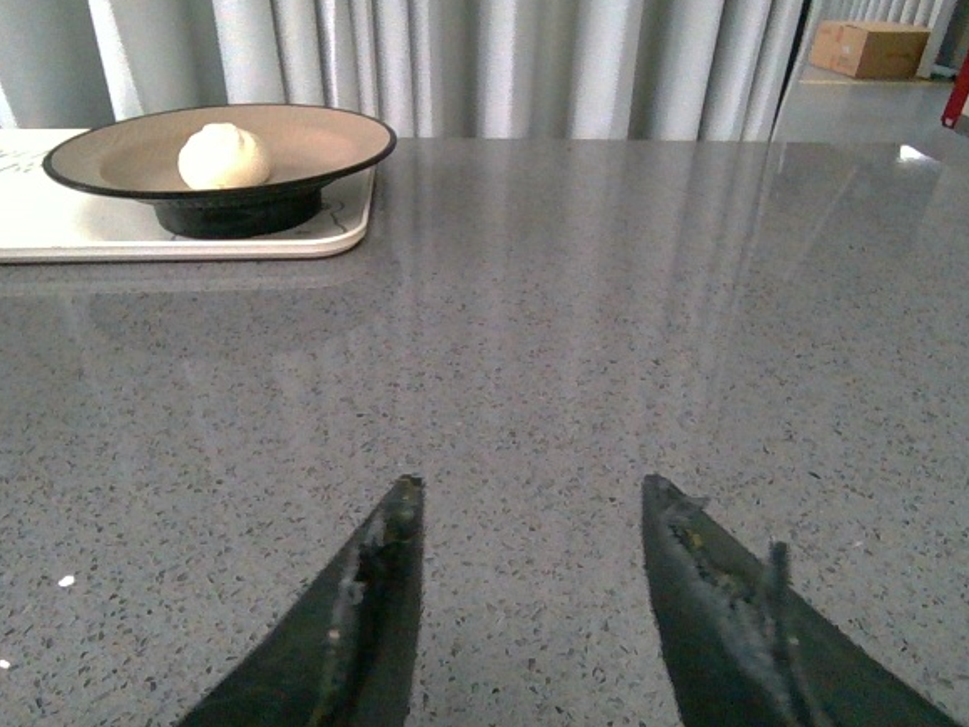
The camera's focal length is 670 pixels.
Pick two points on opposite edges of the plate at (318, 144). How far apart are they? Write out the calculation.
True span ~ 18.4 cm
Edges: (60, 183), (377, 162)
Span in the image = sqrt((377 - 60)**2 + (183 - 162)**2) = 318 px
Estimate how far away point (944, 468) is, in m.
0.264
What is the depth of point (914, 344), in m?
0.347
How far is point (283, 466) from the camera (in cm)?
25.4
